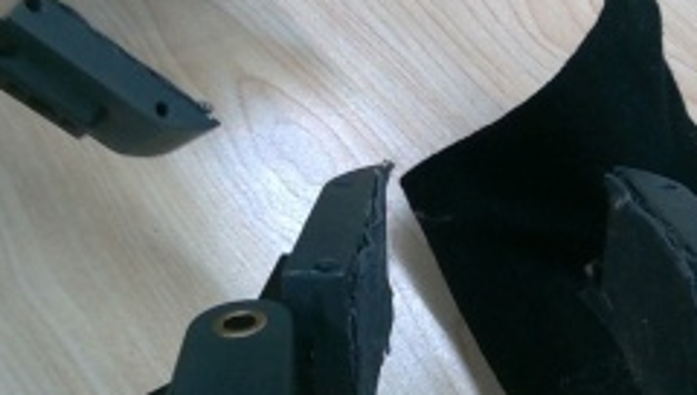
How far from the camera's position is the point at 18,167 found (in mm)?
184

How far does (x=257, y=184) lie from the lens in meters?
0.183

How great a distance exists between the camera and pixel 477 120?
0.640ft

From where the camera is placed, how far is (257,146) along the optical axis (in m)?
0.189

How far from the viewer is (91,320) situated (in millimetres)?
165

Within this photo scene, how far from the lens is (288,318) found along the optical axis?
70 millimetres

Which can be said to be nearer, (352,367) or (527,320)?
(352,367)

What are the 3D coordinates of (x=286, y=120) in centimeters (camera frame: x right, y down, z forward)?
(-1.8, -2.3, 19.3)

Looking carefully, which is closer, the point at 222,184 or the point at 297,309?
the point at 297,309

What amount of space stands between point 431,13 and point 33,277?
0.142 metres

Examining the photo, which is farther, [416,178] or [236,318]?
[416,178]

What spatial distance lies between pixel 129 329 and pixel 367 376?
10.2cm

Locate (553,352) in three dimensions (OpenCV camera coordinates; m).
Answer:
(0.051, 0.039, 0.153)

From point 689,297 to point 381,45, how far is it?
6.02 inches

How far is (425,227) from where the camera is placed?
0.170 meters

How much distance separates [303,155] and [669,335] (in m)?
0.126

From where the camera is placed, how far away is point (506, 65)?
20.6 centimetres
